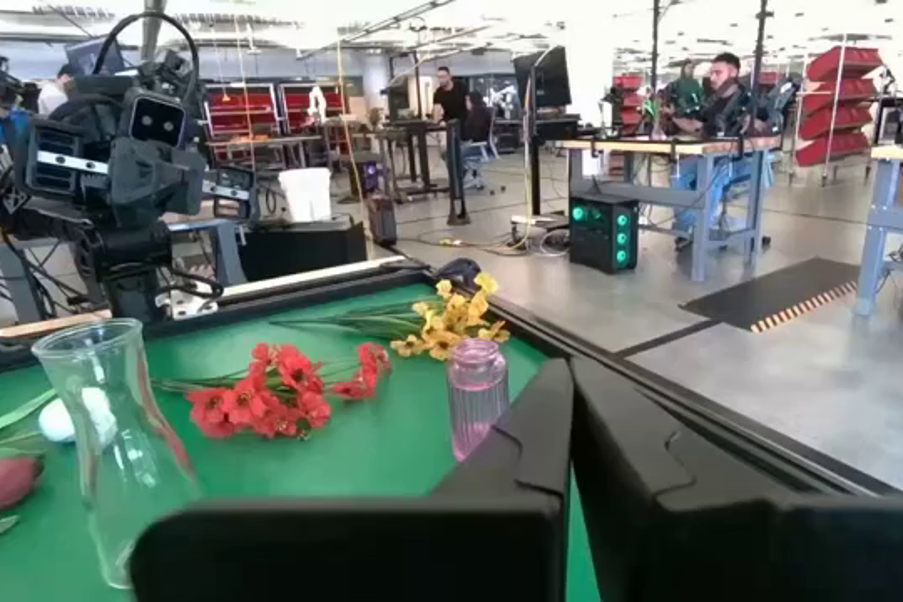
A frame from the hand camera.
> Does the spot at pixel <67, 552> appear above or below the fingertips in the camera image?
The spot at pixel <67, 552> appears below the fingertips in the camera image.
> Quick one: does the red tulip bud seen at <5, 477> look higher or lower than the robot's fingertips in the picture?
In the picture, the red tulip bud seen at <5, 477> appears lower than the robot's fingertips.
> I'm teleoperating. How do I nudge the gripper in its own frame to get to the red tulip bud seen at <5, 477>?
Looks like 34.8 centimetres to the left, 18.6 centimetres down and 20.2 centimetres forward.
